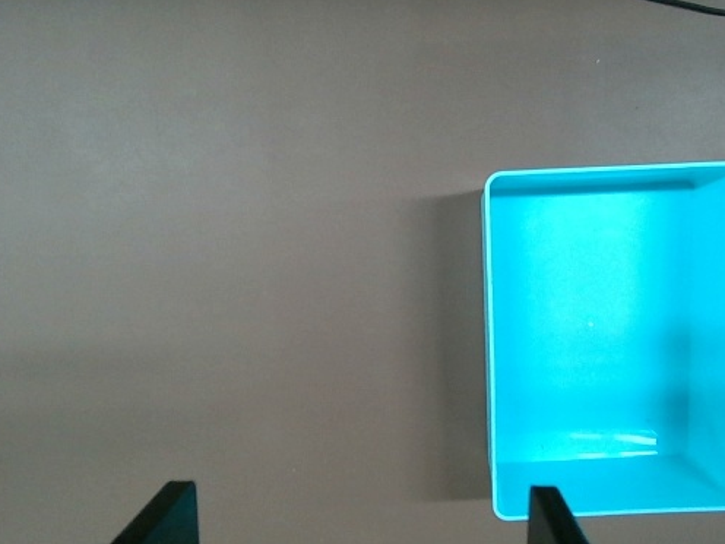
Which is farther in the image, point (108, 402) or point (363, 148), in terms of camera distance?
point (108, 402)

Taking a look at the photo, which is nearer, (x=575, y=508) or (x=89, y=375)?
(x=575, y=508)

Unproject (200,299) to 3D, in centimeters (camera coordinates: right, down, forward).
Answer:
(-17.0, 2.9, 61.4)

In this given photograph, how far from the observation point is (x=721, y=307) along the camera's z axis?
52.3cm

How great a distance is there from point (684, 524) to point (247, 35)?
0.703m

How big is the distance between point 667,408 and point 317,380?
0.380 metres

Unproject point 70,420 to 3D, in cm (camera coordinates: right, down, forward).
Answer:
(-32.1, 16.4, 64.0)

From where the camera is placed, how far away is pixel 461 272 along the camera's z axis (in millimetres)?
588

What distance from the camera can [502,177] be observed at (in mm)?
492

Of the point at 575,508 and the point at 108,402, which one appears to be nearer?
the point at 575,508

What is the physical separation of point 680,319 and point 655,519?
23.0cm

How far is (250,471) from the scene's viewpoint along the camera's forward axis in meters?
0.630

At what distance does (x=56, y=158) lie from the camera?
0.610m

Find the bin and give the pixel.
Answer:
[490,334]

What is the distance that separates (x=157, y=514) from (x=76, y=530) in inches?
25.08

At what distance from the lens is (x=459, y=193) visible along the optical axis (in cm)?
57.9

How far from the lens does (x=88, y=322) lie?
626mm

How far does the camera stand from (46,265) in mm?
623
